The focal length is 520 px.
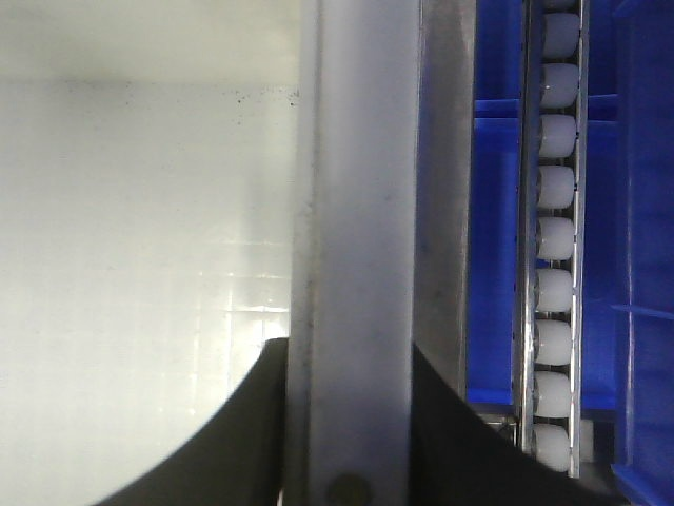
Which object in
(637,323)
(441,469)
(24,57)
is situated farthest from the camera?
(637,323)

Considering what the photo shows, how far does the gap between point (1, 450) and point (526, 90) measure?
40.9 cm

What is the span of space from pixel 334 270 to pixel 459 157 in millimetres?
277

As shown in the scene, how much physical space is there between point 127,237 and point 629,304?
0.990ft

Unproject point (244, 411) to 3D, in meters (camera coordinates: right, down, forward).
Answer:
(-0.016, 0.031, 0.090)

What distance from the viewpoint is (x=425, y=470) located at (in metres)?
0.09

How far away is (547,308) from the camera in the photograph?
14.35 inches

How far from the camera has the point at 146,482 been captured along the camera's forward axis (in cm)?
7.0

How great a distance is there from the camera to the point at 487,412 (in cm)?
39.6

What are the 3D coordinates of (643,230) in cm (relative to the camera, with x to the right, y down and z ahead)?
(18.7, -0.2, 32.4)

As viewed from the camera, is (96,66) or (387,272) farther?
(96,66)

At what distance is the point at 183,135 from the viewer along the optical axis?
29.8 centimetres

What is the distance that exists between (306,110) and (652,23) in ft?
1.05

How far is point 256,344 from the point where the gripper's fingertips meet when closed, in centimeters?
18.1

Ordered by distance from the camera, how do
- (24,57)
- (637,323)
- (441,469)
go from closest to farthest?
(441,469) < (24,57) < (637,323)

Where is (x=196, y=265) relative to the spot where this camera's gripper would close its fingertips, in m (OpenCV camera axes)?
(-0.079, -0.013, 0.174)

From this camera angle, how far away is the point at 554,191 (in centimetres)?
36.5

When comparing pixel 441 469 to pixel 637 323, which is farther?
pixel 637 323

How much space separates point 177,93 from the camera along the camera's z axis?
0.30 m

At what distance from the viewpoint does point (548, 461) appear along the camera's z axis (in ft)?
1.18

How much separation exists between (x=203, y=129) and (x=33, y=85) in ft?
0.34

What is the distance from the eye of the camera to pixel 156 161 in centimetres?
29.8

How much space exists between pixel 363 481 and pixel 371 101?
62 mm

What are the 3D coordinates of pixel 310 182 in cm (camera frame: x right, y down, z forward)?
(-0.5, -0.9, 9.1)

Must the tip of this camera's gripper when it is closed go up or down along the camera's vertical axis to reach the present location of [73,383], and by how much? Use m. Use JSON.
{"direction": "down", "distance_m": 0.054}

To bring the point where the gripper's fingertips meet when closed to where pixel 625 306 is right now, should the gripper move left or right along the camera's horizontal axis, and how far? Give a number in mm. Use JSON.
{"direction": "right", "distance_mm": 176}

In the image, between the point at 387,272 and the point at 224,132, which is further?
the point at 224,132
